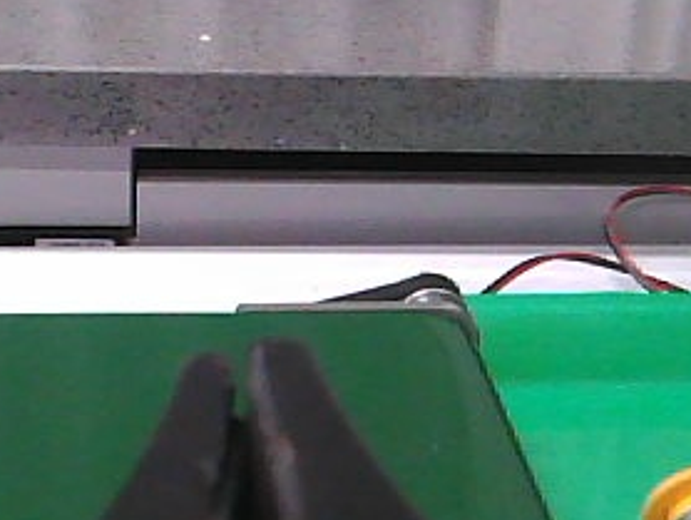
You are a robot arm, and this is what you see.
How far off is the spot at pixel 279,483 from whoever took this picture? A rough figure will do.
Its depth is about 0.09 m.
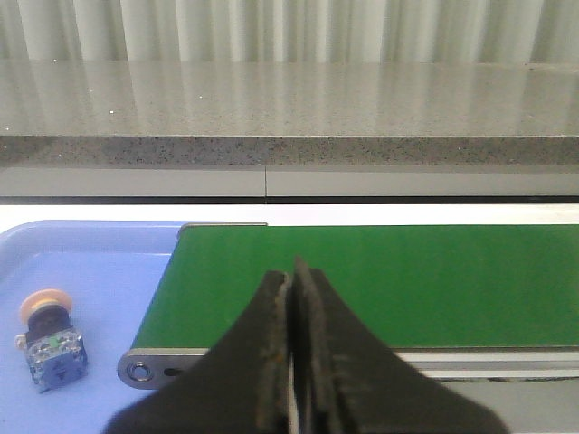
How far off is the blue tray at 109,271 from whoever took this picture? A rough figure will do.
Its depth is about 0.45 m.
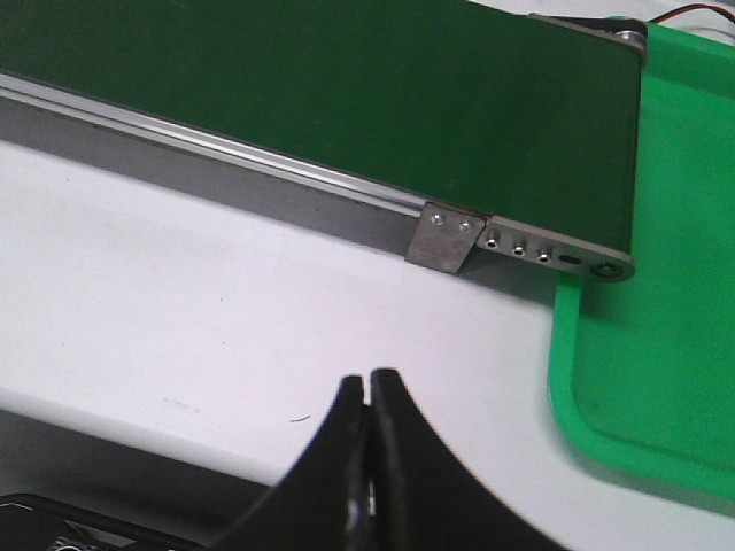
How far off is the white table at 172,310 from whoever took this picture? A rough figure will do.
Its depth is about 0.33 m.
